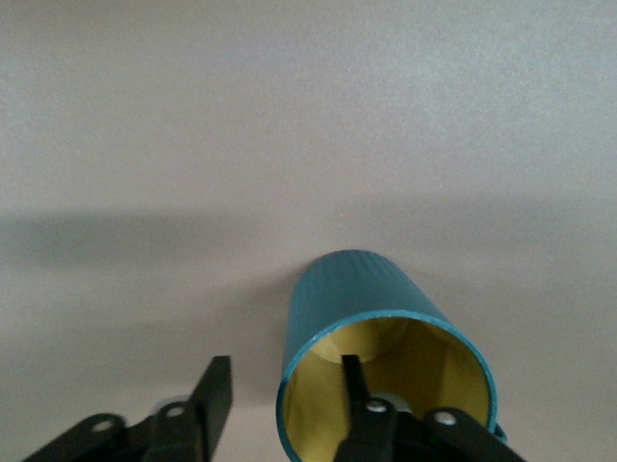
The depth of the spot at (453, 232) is 21.6 cm.
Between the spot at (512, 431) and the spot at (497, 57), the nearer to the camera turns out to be the spot at (497, 57).
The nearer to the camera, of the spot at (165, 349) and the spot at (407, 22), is the spot at (407, 22).
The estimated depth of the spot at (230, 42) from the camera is 19.2 cm.
